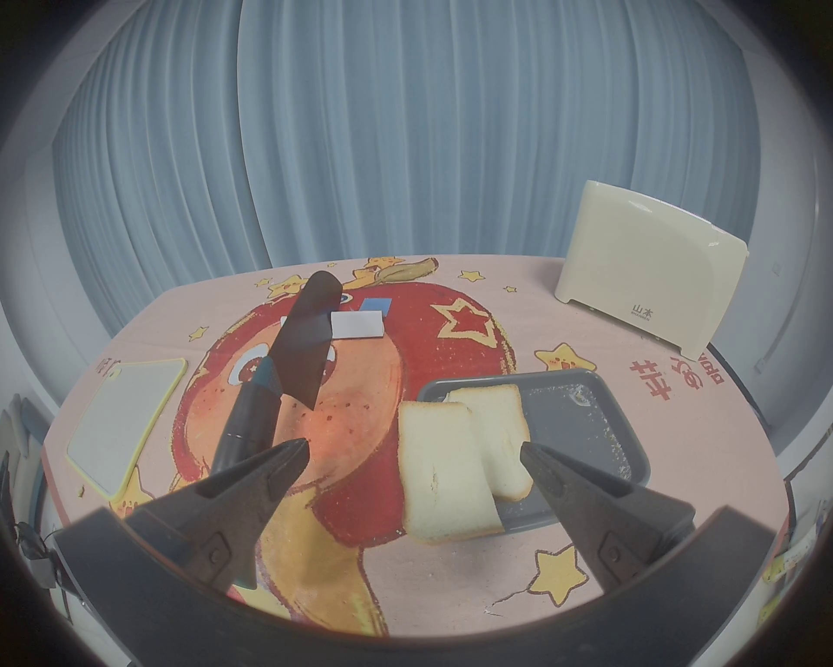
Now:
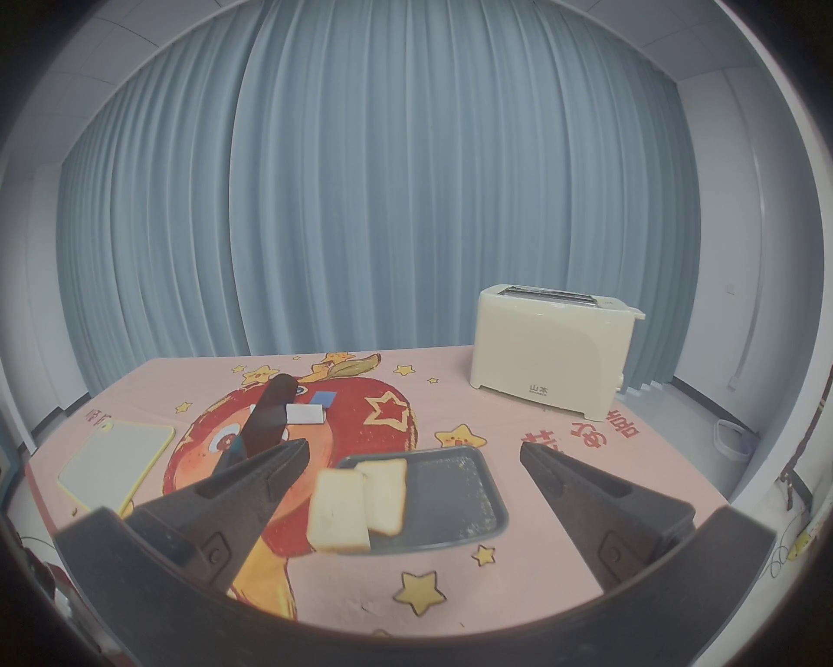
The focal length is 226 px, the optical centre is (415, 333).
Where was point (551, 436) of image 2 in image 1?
[656, 368]
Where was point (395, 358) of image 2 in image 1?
[455, 264]
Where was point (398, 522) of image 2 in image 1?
[526, 480]
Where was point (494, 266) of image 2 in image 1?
[550, 179]
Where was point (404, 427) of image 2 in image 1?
[493, 343]
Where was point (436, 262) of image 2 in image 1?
[485, 166]
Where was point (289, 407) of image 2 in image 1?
[335, 315]
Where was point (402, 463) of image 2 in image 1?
[513, 390]
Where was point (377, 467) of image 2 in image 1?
[480, 398]
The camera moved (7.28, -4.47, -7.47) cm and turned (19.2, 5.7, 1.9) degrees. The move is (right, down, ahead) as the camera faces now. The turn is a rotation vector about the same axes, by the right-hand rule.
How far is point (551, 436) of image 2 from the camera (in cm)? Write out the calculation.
In image 1: (656, 368)
Lens distortion: too large to triangulate
Depth by eye ≈ 24.9 cm
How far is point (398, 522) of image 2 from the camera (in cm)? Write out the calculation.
In image 1: (526, 480)
Lens distortion: too large to triangulate
Depth by eye ≈ 15.5 cm
